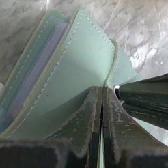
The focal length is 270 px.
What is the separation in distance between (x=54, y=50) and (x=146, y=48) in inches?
4.19

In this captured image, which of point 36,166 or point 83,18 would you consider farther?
point 83,18

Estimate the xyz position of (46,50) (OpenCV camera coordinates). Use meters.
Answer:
(-0.020, -0.018, 0.142)

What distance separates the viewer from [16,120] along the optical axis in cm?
11.9

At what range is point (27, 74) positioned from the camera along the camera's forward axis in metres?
0.139

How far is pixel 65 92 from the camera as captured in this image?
133 millimetres

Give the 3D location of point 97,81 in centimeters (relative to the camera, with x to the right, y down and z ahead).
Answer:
(0.8, -0.2, 14.9)

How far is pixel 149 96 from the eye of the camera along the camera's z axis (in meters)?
0.137

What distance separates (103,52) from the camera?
151mm

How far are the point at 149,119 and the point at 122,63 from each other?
40mm

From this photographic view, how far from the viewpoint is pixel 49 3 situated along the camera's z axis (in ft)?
0.480

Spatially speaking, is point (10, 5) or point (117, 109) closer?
point (117, 109)

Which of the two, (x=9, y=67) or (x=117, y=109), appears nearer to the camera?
(x=117, y=109)

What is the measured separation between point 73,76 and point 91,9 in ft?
0.184

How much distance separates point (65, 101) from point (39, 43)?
34 mm

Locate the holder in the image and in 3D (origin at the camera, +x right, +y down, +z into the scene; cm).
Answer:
(71, 73), at (-0.6, -0.6, 13.5)

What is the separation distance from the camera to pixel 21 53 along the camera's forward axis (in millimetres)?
140

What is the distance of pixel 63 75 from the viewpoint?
131 millimetres
